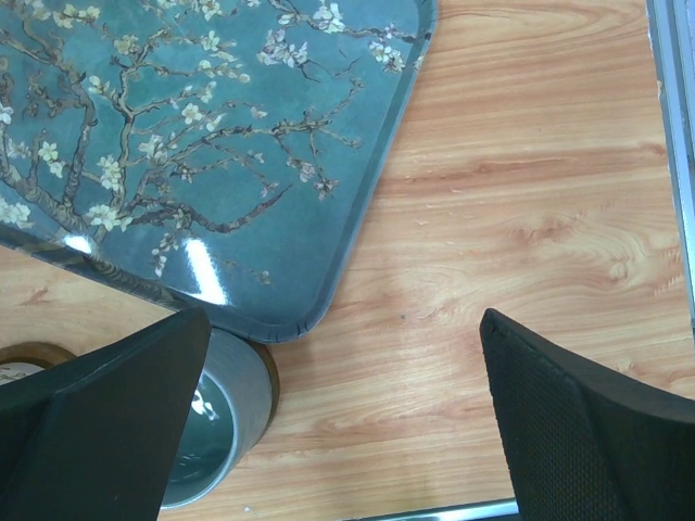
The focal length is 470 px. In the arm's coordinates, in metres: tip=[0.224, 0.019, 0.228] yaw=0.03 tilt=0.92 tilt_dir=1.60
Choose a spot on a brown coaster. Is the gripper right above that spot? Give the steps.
Brown coaster: pixel (37, 353)
Going straight down, the gripper lands at: (350, 298)
Offset right in the picture: about -0.237 m
Offset up in the picture: about -0.042 m
Picture right, in the arm's axes = (cos(yaw), sin(yaw)) = (cos(0.03), sin(0.03)) = (1.000, 0.030)
Picture up, in the arm's axes = (-sin(yaw), cos(yaw)) = (-0.030, 1.000)
Move = offset right * picture right + offset up * picture up = -0.237 * (1.000, 0.030) + (-0.042) * (-0.030, 1.000) = (-0.236, -0.049) m
Target = tip + move = (0.224, 0.019) + (-0.236, -0.049) = (-0.012, -0.030) m
Length of the move = sqrt((-0.236)^2 + (-0.049)^2) = 0.241 m
Lined up (within 0.02 m)? 0.241 >= 0.02, so no
